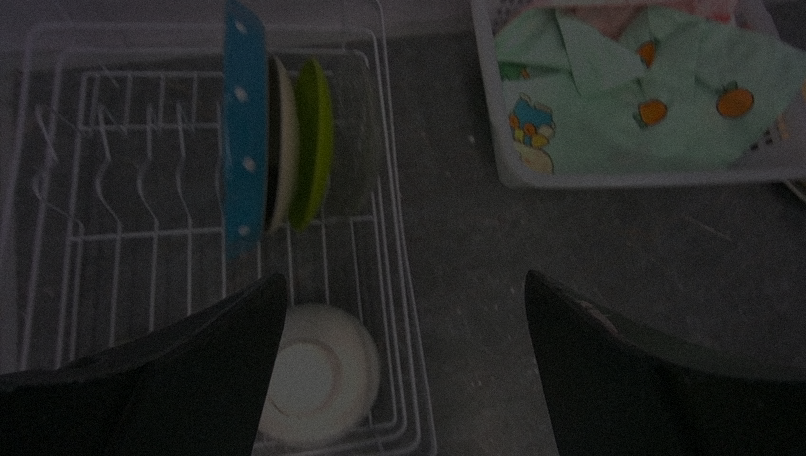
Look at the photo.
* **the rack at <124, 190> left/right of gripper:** left
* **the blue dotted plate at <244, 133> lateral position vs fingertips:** 10 cm left
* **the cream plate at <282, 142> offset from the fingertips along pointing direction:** 15 cm
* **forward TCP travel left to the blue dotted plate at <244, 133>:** 12 cm
